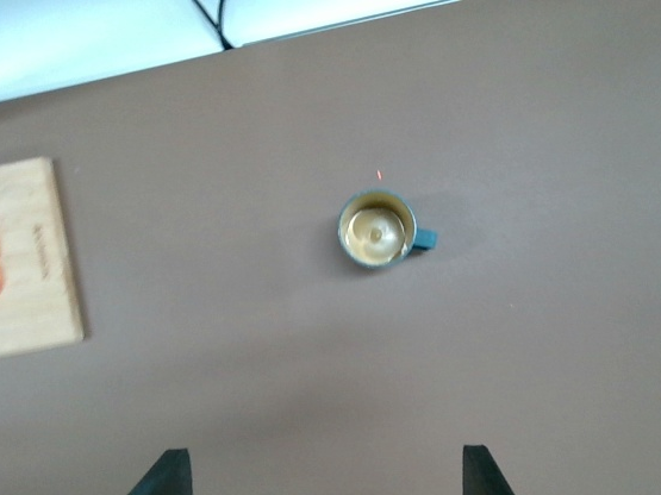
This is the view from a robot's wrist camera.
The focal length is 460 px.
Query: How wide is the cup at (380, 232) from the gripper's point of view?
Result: 3.6 in wide.
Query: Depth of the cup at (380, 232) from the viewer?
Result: Roughly 22.5 in from the viewpoint.
